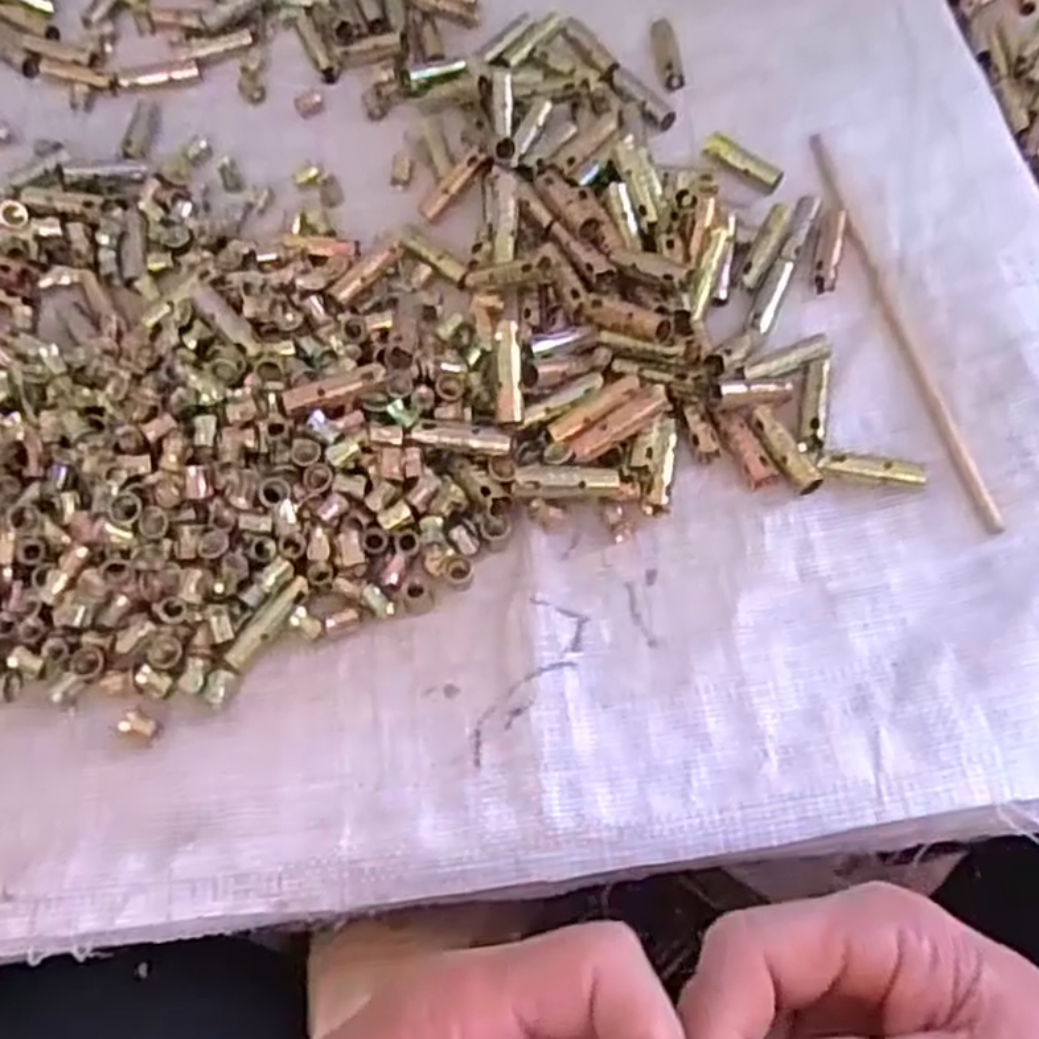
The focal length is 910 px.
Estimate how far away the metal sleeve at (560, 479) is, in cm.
35.0
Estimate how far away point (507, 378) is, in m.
0.353
